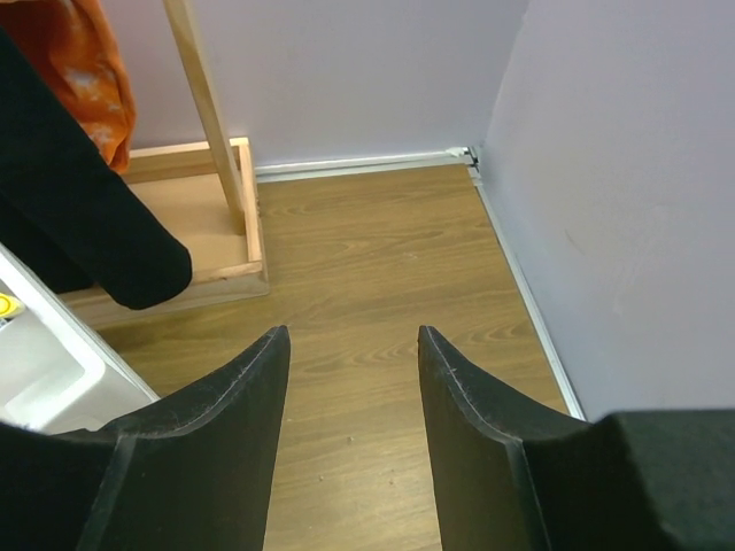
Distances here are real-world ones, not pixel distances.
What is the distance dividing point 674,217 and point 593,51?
0.199 m

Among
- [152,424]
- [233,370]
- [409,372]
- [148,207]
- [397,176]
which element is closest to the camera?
[152,424]

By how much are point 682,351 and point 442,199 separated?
36.5 centimetres

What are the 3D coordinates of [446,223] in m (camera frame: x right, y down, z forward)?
(0.107, -0.078, 0.642)

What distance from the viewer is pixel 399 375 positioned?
515mm

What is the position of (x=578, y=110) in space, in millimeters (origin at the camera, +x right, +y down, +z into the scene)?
(234, -188, 504)

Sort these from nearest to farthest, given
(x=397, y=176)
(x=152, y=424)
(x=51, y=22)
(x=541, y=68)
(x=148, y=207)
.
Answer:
(x=152, y=424)
(x=51, y=22)
(x=541, y=68)
(x=148, y=207)
(x=397, y=176)

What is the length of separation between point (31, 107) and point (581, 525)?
1.162 ft

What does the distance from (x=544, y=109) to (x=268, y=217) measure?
39.1 cm

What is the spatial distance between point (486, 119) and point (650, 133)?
321 mm

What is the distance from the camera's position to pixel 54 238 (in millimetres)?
343

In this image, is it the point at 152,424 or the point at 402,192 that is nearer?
the point at 152,424

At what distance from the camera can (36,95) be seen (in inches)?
10.93

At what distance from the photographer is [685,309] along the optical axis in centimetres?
40.1

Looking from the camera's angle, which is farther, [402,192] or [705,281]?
[402,192]

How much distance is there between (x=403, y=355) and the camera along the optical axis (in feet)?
1.738

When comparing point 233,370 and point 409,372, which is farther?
point 409,372

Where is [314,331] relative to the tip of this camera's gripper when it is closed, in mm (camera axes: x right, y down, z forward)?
(-62, 44, 392)

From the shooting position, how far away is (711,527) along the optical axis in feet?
0.096

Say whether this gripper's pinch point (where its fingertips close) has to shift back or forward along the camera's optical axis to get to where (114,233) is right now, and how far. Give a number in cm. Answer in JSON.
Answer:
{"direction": "forward", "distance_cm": 22.3}

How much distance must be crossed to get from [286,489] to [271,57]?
19.55 inches

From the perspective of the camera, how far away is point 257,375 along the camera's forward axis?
0.108 m

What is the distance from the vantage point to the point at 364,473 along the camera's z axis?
457 millimetres

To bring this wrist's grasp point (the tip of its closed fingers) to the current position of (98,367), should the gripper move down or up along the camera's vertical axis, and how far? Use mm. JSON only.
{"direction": "down", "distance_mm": 27}

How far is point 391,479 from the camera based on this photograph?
1.492 feet

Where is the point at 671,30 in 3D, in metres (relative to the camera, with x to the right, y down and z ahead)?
(0.255, -0.210, 0.377)

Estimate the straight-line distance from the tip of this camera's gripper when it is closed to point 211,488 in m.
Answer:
0.076
